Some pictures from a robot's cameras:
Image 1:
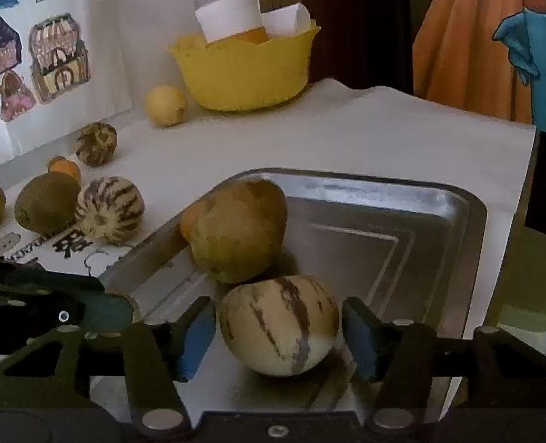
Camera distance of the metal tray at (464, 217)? 22.5 centimeters
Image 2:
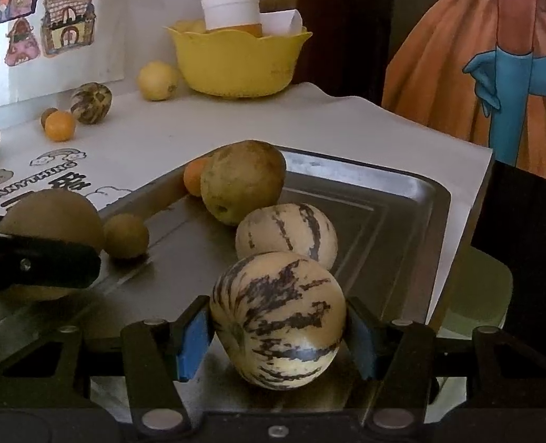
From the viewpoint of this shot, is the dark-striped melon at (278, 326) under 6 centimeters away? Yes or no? no
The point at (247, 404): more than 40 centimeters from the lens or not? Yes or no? no
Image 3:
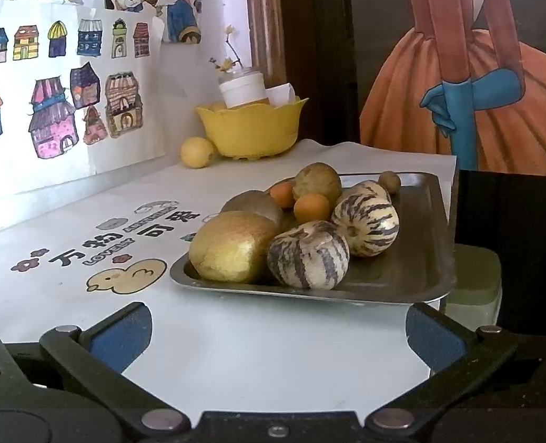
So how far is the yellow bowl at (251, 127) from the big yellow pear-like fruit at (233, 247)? 44.1 centimeters
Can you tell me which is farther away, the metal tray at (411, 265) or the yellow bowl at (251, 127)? the yellow bowl
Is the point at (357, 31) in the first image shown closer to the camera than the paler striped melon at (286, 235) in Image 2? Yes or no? no
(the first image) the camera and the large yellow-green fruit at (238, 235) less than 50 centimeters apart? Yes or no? yes
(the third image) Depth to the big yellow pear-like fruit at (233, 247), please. 25.9 centimeters
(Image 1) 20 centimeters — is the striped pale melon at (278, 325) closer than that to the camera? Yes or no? yes
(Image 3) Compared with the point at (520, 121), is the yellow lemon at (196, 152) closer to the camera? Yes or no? yes
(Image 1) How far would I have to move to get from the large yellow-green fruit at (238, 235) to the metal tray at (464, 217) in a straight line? 13.8 centimeters
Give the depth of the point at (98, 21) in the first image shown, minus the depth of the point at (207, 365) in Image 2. 27.0 centimeters
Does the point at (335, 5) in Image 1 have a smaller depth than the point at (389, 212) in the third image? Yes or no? no
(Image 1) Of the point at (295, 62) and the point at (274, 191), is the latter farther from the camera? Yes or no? no
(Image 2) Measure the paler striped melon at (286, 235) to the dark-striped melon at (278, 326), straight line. 6.9 centimeters
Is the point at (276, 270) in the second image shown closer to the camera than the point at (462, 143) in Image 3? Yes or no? yes
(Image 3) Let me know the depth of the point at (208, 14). 75.1 centimeters
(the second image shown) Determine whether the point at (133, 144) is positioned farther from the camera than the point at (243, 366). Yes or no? yes
